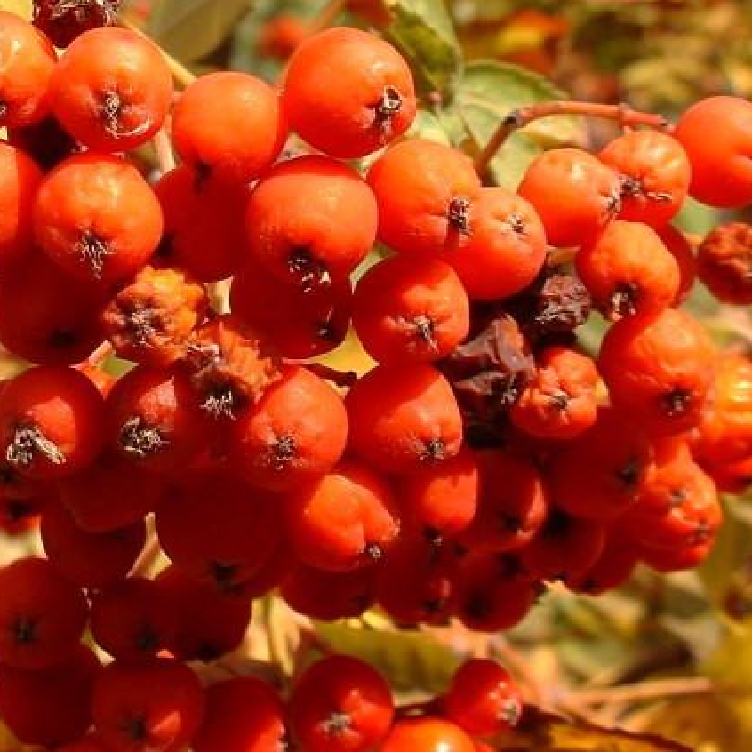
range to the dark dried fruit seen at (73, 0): 13.9 cm.
